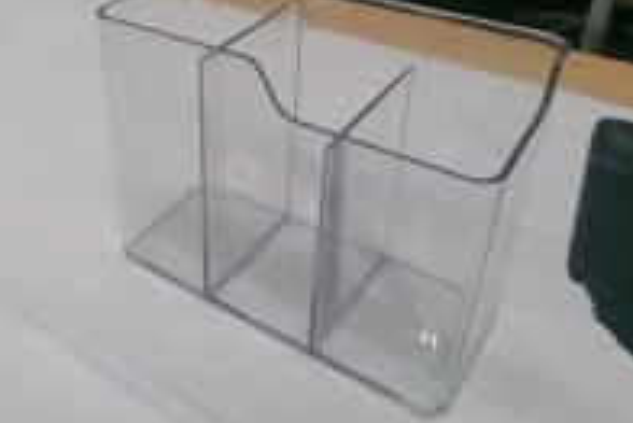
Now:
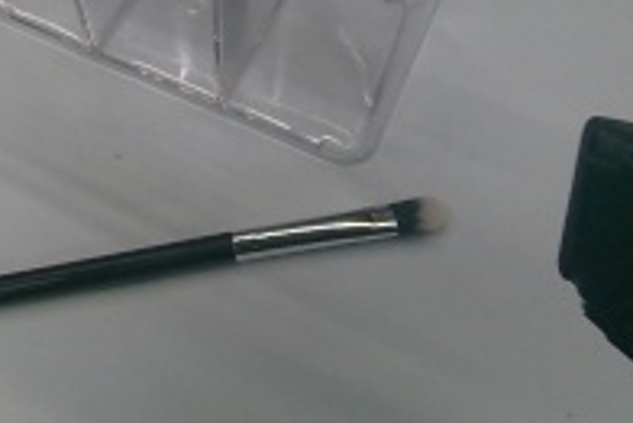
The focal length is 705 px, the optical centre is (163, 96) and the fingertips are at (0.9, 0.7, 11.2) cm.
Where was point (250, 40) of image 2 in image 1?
[340, 304]
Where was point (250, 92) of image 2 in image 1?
[338, 346]
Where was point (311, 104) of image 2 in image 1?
[393, 363]
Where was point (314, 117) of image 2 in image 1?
[395, 374]
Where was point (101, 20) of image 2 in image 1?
[217, 276]
